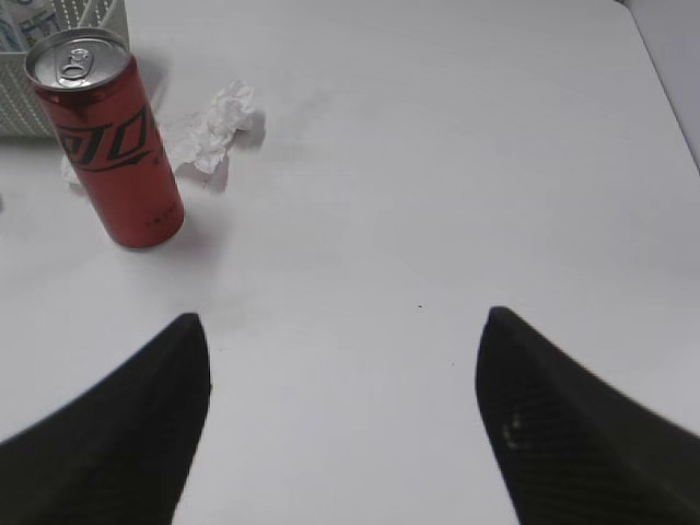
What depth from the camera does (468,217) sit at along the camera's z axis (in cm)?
41.5

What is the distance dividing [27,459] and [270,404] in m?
0.26

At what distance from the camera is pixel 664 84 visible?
52.4 centimetres

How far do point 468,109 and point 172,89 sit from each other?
0.885ft

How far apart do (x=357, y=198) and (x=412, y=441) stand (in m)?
0.19

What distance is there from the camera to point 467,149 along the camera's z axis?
46.0 centimetres

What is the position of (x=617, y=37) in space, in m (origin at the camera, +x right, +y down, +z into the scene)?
(0.279, -0.216, 0.570)

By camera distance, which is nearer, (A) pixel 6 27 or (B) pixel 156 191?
(B) pixel 156 191

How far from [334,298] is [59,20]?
339 millimetres

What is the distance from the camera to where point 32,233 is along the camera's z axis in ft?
1.27

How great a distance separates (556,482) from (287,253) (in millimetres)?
315

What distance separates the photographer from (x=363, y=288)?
14.65 inches

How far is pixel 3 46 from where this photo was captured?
41.0cm

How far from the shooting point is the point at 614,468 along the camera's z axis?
0.07 meters

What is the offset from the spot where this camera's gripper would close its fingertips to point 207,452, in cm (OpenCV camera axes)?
(-8.0, 9.2, 18.0)

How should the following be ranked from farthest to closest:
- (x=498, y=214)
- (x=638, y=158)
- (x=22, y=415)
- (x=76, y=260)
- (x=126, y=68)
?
(x=638, y=158), (x=498, y=214), (x=76, y=260), (x=22, y=415), (x=126, y=68)

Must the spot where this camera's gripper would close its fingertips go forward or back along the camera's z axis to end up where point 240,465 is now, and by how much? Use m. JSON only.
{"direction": "forward", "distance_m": 0.177}

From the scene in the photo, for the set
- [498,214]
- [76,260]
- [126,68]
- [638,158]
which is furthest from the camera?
[638,158]

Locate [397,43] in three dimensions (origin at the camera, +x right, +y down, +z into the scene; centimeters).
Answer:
(4.6, -20.3, 54.8)

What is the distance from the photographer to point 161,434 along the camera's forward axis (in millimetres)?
94

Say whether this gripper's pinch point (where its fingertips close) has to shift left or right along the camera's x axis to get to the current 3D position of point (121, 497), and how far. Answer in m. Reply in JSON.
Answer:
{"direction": "left", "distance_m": 0.032}

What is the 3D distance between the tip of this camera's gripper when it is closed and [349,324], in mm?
235

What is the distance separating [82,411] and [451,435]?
267mm

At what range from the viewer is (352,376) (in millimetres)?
333

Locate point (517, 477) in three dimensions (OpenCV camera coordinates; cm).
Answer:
(3.1, 4.4, 10.1)

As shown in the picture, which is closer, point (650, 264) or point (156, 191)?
point (156, 191)

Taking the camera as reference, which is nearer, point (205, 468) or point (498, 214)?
point (205, 468)
